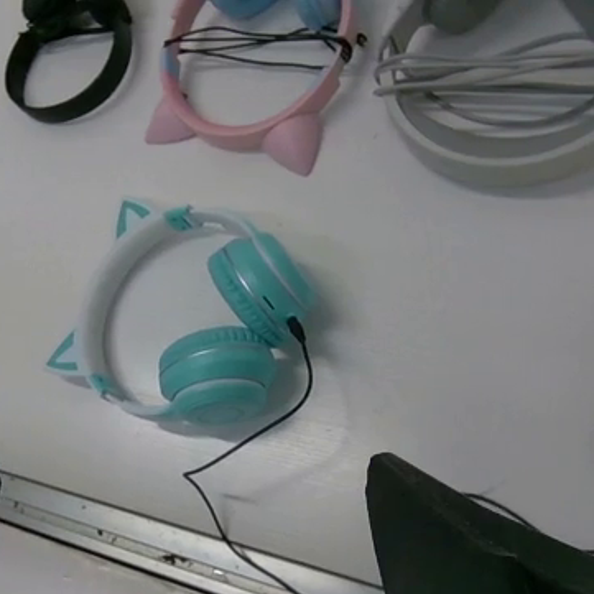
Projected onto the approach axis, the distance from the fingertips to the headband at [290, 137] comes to 41.4 cm.
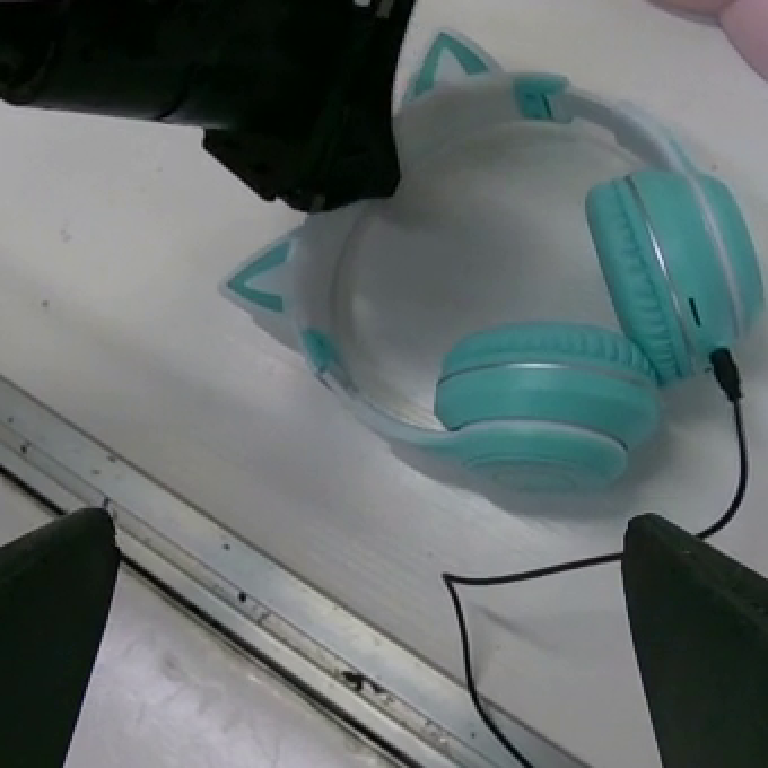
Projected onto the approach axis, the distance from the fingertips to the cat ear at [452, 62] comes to 32.4 cm.
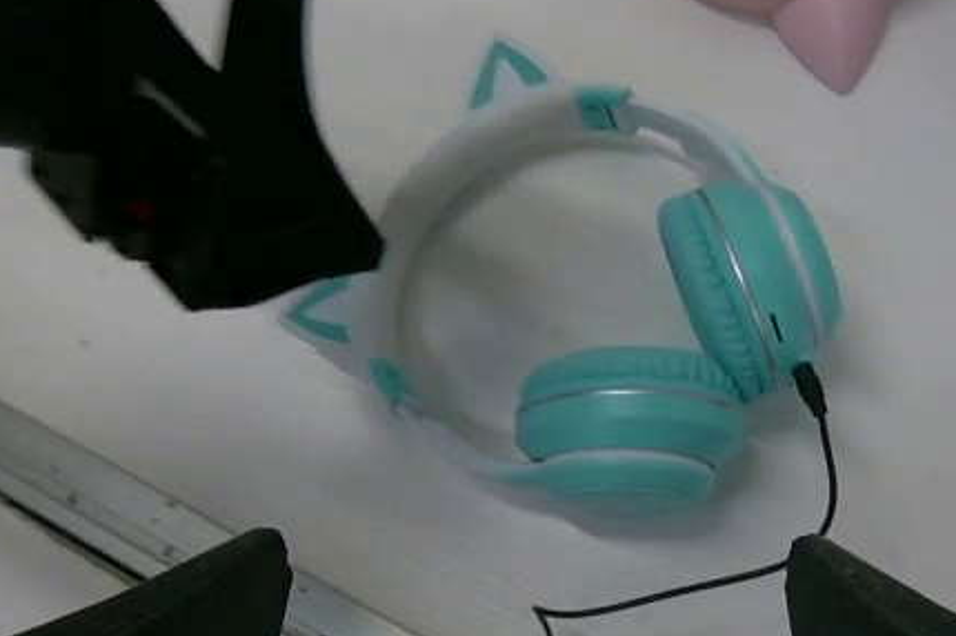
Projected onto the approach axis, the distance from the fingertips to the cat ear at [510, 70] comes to 30.8 cm.
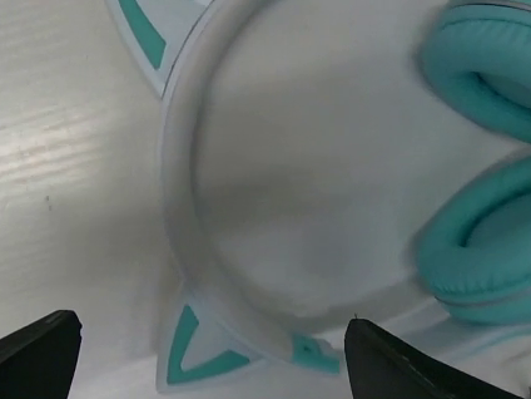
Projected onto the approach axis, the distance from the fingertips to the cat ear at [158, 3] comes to 10.9 cm.
